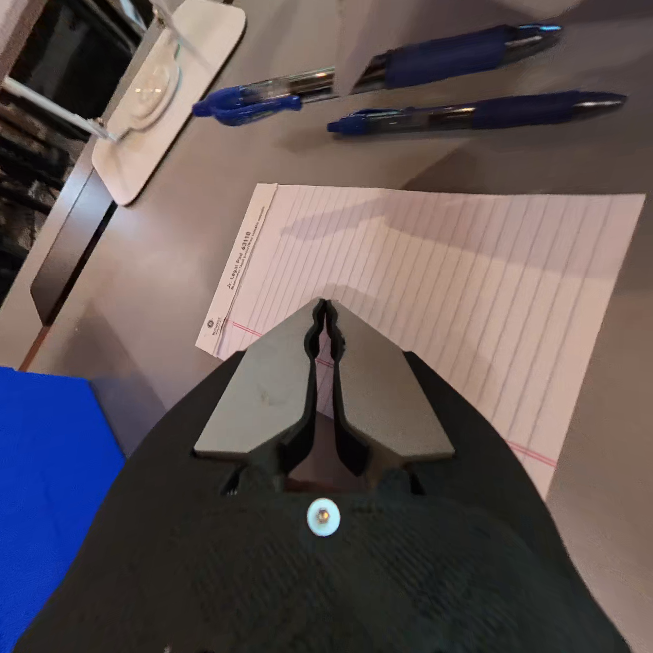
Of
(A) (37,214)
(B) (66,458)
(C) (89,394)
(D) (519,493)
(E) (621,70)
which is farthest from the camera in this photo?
(A) (37,214)

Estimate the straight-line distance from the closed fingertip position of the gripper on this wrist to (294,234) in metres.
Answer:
0.058

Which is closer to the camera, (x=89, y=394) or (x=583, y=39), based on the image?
(x=583, y=39)

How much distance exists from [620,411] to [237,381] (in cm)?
13.2

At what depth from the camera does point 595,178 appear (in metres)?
0.113

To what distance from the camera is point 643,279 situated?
101 mm

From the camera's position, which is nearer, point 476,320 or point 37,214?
point 476,320

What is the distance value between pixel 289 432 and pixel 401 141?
6.68 inches

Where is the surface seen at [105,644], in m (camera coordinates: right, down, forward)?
(-0.030, 0.043, 0.037)

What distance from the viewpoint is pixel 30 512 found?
0.147 metres

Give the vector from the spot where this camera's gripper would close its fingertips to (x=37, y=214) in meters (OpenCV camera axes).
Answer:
(-2.757, -1.052, 2.462)

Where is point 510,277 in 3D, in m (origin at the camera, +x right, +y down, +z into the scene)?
(0.081, -0.022, 0.120)

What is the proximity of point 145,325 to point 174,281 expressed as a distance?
4.8 cm

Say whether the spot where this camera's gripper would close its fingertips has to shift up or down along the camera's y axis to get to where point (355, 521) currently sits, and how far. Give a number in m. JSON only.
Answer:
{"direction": "down", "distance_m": 0.050}

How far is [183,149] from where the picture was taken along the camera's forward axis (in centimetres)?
26.7

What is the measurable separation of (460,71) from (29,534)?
28.2 cm

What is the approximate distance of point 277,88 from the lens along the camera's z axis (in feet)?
0.370

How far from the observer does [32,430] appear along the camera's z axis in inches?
7.30

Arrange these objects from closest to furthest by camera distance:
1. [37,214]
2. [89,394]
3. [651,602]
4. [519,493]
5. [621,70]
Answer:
1. [519,493]
2. [651,602]
3. [621,70]
4. [89,394]
5. [37,214]

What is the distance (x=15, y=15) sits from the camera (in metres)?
0.166

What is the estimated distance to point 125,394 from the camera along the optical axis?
0.232m

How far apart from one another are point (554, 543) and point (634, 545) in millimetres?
77

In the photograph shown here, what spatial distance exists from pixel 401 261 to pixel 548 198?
6.6 cm

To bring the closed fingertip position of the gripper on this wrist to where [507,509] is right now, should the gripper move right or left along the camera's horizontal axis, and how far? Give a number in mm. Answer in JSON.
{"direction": "right", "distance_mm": 36}

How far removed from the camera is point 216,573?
1.70 inches

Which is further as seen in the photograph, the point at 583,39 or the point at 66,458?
the point at 66,458

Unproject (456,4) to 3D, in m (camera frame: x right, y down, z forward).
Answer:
(0.070, -0.173, 0.147)
